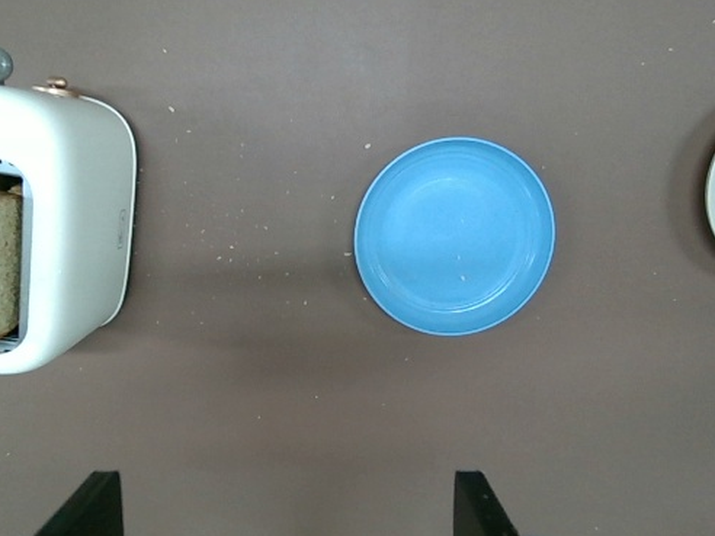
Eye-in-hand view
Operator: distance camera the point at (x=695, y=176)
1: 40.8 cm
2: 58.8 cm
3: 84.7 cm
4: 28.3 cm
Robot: 2
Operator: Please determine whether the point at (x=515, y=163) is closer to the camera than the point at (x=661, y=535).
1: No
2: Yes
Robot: 2
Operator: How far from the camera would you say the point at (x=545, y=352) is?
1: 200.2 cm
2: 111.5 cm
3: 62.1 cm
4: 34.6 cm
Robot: 3
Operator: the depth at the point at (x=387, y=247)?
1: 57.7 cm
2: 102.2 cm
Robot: 1
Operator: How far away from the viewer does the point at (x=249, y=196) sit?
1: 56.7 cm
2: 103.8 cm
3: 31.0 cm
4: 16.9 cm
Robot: 1
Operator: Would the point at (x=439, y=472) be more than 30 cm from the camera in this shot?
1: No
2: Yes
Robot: 2
